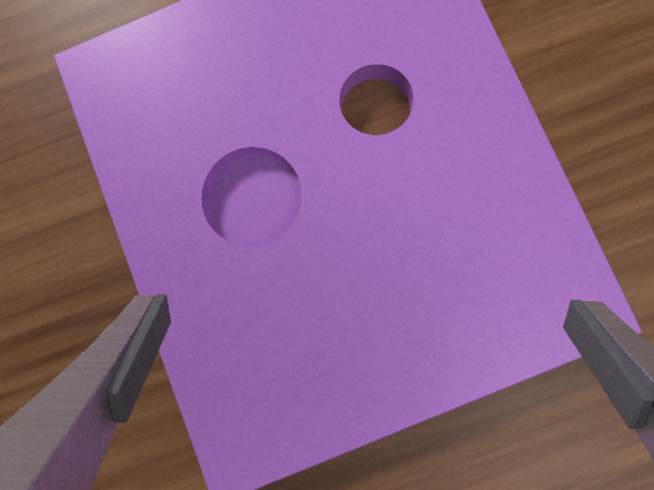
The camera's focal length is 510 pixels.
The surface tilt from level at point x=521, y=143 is 0°.
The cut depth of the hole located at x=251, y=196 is 9 millimetres.
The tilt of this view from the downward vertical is 8°.
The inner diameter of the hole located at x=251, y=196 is 39 millimetres.
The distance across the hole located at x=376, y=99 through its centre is 28 millimetres.
